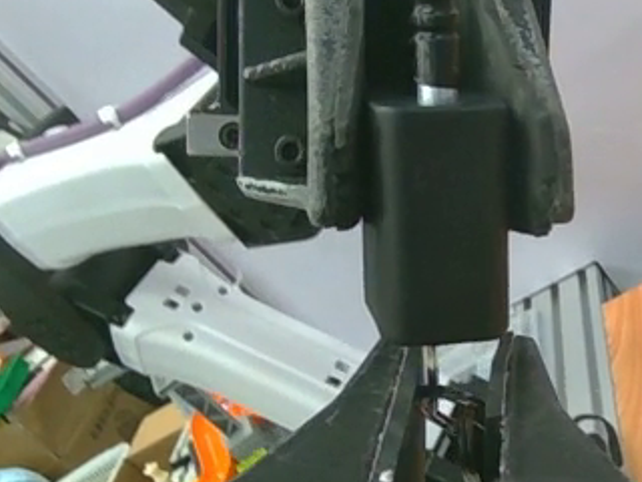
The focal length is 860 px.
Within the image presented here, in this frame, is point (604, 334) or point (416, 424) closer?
point (416, 424)

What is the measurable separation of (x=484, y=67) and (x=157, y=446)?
115.4 cm

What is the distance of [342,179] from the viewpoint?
110 millimetres

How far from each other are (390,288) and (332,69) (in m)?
0.031

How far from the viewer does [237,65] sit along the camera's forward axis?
193 millimetres

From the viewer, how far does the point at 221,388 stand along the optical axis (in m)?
0.513

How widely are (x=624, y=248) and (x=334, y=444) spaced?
0.704 meters

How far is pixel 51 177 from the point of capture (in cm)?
44.3

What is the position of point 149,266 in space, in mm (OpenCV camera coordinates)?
(-96, 15, 525)

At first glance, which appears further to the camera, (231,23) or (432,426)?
(432,426)

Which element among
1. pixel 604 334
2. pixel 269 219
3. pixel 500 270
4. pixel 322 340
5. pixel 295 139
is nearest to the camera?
pixel 500 270

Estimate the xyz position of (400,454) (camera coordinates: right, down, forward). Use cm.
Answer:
(1.0, 2.6, 10.5)

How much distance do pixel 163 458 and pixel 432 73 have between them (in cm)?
115.4

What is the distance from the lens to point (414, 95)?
112 mm

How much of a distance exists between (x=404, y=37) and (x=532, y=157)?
31 millimetres

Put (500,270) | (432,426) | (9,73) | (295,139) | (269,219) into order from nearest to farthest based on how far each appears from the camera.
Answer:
(500,270) → (295,139) → (269,219) → (432,426) → (9,73)

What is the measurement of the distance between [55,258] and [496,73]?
40.5cm

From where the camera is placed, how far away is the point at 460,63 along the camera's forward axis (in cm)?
11.4

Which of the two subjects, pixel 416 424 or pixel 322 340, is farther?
pixel 322 340

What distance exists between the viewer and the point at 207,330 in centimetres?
50.8

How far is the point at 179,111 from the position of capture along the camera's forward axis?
1.206 ft

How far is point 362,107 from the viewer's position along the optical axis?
0.112m

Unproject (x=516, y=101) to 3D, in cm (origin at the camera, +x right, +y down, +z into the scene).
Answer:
(2.5, -1.8, 10.7)
